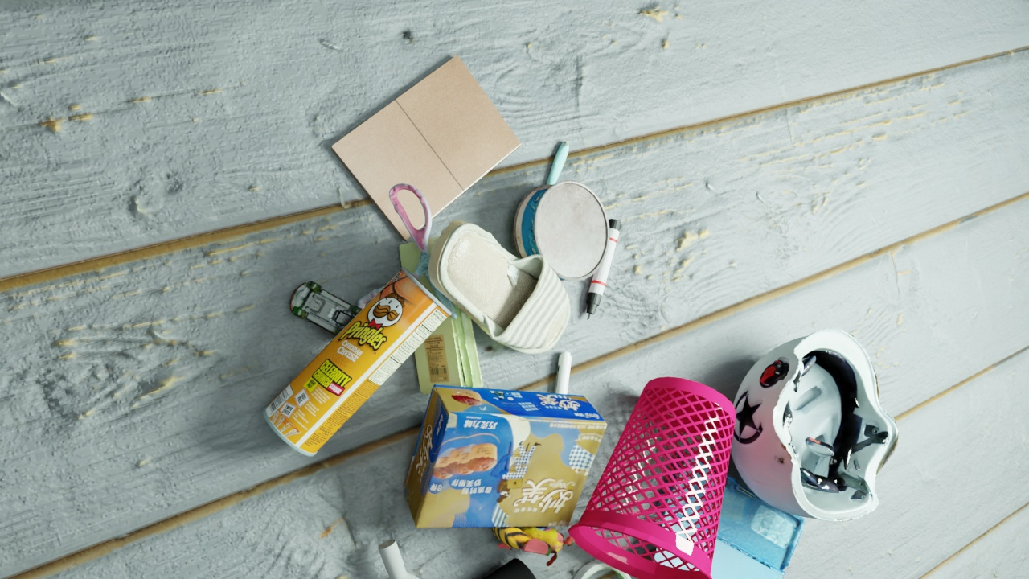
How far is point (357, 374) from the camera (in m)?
0.769
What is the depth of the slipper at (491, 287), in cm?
87.1
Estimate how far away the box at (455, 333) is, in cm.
88.9
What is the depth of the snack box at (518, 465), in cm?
87.7
